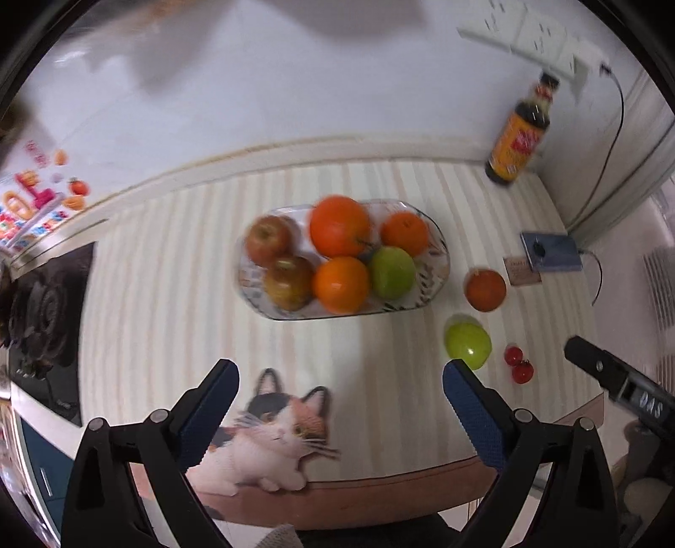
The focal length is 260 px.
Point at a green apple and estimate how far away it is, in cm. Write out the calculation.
Location: (392, 269)
Edge pixels: (387, 246), (398, 298)
Size in the image = sqrt((398 - 387)^2 + (298 - 246)^2) = 53 px
Actual size: about 5.9 cm
Distance = focal length * actual size / size in the image = 260 * 5.9 / 53 = 28.9 cm
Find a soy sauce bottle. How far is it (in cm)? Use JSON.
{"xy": [528, 122], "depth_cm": 25.3}
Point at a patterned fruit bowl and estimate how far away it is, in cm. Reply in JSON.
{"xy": [432, 265], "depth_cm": 32.4}
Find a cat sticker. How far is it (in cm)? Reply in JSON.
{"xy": [279, 428], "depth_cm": 27.4}
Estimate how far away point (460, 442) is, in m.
0.260
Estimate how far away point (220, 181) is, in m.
0.403
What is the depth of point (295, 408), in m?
0.283
